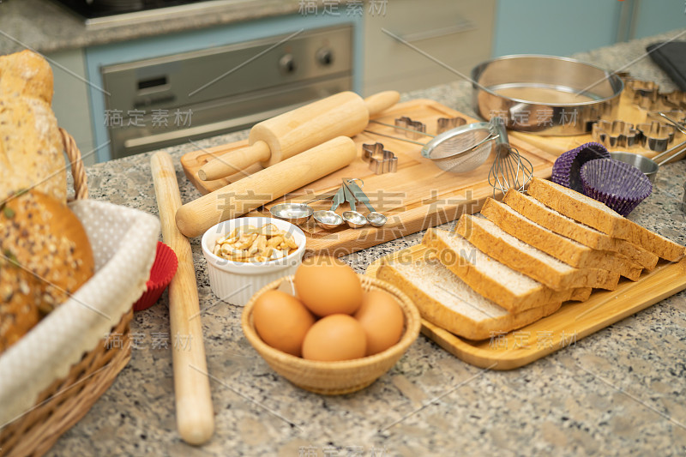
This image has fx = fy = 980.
**Question:** Could you tell me how long the round metal cake pan located at <545, 93> is in the real world? A rough figure will do. Tell me briefly.
**Answer:** close to 21 centimetres

**Question:** Does the width of the wooden rolling pin located at <183, 315> exceed 6 centimetres?
**Answer:** nope

**Question:** What's the actual width across the wicker bowl located at <335, 369>? A rough figure will do. Tell me briefly.
**Answer:** Around 13 centimetres across.

**Question:** Work out whether the round metal cake pan located at <545, 93> or the wooden serving tray located at <387, 189> is the more distant one. Tell me briefly.
**Answer:** That would be the round metal cake pan.

**Question:** Along the viewing direction, how far away is the wooden rolling pin located at <183, 315>? A rough figure will do. Tell me briefly.
**Answer:** I'd say 91 centimetres.

**Question:** Depth of the wicker bowl located at <335, 369> from the viewer? A rough figure will do. Tell me briefly.
**Answer:** Its depth is about 80 centimetres.

